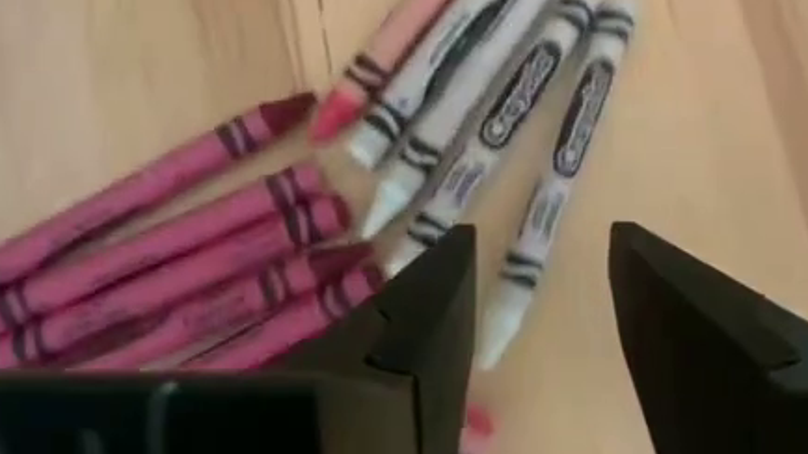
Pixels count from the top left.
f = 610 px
how far should the hand go to the side and up or down to be in front of the magenta crayon at (73, 280)
Round it. It needs 0.10 m to the left and 0.02 m down.
depth of the pink crayon at (287, 231)
Round it. Maybe 0.13 m.
